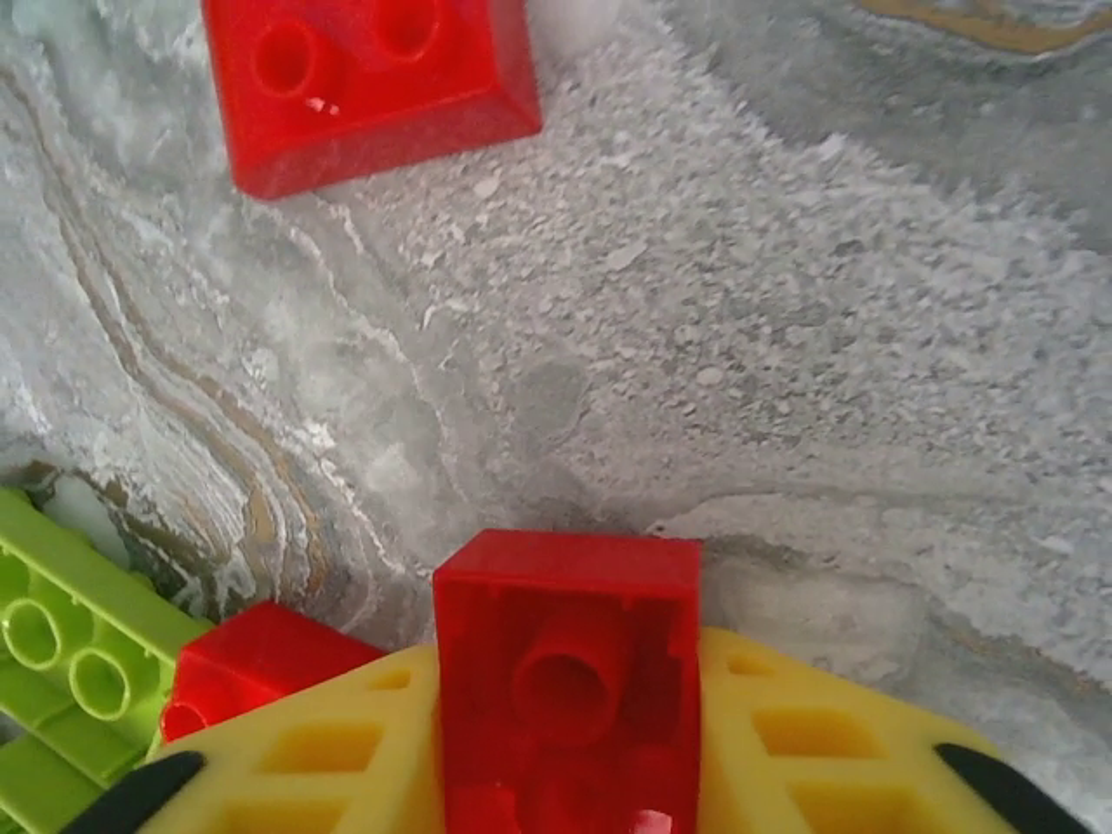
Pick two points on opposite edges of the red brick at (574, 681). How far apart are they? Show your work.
Real span ≈ 3.0 cm
Opposite edges: (440, 681), (699, 681)
Span in the image = 699 − 440 = 259 px
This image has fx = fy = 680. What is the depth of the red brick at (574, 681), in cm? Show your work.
Depth = focal length × real span / span in the image = 680 × 3.0 / 259 = 7.9 cm
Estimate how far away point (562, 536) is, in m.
0.10
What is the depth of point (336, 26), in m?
0.08
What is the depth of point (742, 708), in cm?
7.0
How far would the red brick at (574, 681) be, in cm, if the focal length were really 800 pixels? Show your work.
Depth = focal length × real span / span in the image = 800 × 3.0 / 259 = 9.3 cm
